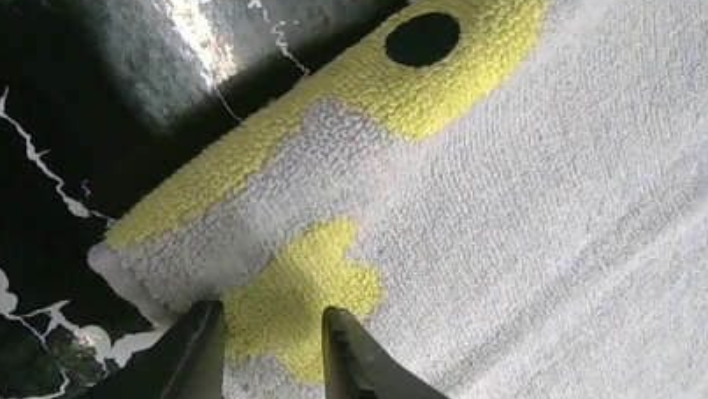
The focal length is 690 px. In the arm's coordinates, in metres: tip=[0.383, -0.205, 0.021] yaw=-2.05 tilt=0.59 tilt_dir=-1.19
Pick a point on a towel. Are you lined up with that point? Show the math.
Towel: pixel (563, 178)
Going straight down, the gripper lands at: (266, 321)
Offset right in the image ~ 0.078 m
Offset up in the image ~ 0.024 m
Image right, in the arm's axes = (cos(yaw), sin(yaw)) = (cos(-2.05), sin(-2.05)) = (-0.461, -0.887)
Image up, in the arm's axes = (-sin(yaw), cos(yaw)) = (0.887, -0.461)
Move = offset right * image right + offset up * image up = 0.078 * (-0.461, -0.887) + 0.024 * (0.887, -0.461) = (-0.015, -0.080) m
New position = tip + move = (0.383, -0.205) + (-0.015, -0.080) = (0.368, -0.285) m
Length of the move = sqrt((-0.015)**2 + (-0.080)**2) = 0.081 m
Lined up (within 0.02 m)? 0.081 >= 0.02, so no
